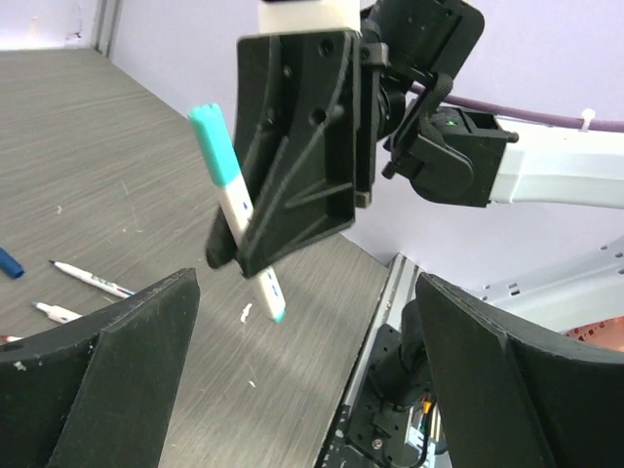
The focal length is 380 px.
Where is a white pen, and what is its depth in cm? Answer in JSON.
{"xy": [85, 277], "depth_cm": 39.1}
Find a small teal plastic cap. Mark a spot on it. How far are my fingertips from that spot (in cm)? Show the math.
Where the fingertips would meet: pixel (306, 278), depth ≈ 14.9 cm
Small teal plastic cap: pixel (207, 119), depth ≈ 13.8 cm
Forward = object depth - fingertip depth = 13.8 - 14.9 = -1.1 cm
Right of the fingertips ≈ -3.6 cm
Down from the fingertips ≈ -5.9 cm
Total distance = sqrt(forward^2 + right^2 + down^2) = sqrt((-1.1)^2 + (-3.6)^2 + (-5.9)^2) = 7.0 cm
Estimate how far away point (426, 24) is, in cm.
24.3
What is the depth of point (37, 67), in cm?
60.1
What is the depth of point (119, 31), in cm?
73.6
